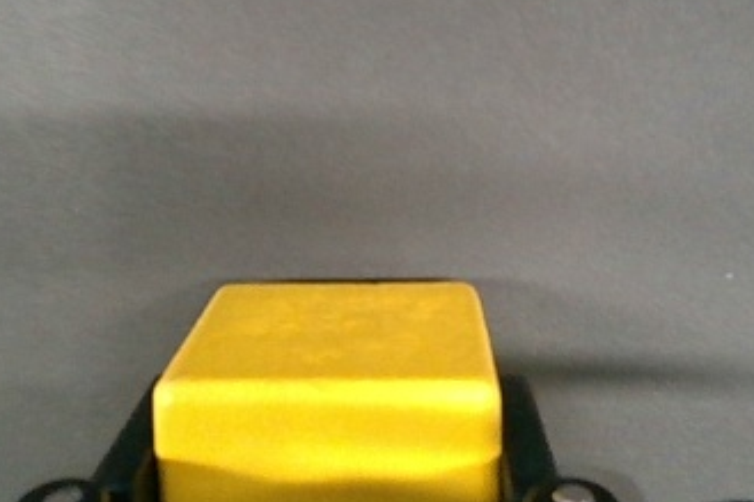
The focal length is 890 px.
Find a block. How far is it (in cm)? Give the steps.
Position in the image: (324, 450)
Edges: (159, 474), (503, 474)
Apparent span = 503 - 159 = 344 px
Physical span ≈ 5.0 cm
Distance = focal length × physical span / apparent span = 890 × 5.0 / 344 = 12.9 cm
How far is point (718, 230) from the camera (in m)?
0.18
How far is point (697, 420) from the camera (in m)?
0.18
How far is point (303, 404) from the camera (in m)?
0.13
